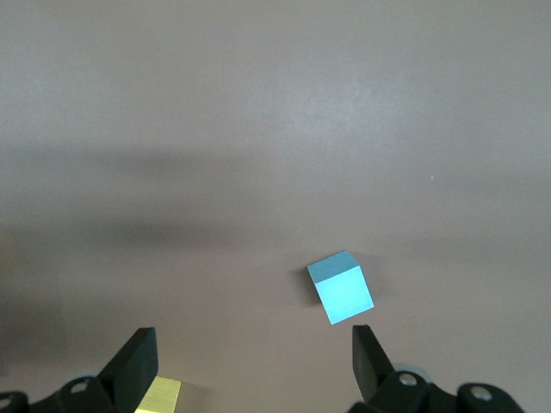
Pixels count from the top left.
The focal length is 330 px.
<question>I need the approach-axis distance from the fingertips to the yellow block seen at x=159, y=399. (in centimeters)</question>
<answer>Something like 25.2 cm.</answer>
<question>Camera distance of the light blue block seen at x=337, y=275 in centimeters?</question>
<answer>I'd estimate 40.1 cm.</answer>
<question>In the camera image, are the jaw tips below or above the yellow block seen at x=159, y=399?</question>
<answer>The jaw tips appear above the yellow block seen at x=159, y=399 in the camera image.</answer>
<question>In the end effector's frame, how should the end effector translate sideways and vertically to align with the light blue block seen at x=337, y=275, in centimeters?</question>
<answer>The alignment correction needed for the light blue block seen at x=337, y=275 in gripper coordinates is 8.6 cm to the right and 4.9 cm down.</answer>
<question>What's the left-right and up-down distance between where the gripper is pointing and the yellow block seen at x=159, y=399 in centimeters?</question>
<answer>14.3 cm to the left and 22.6 cm down in the gripper's frame.</answer>
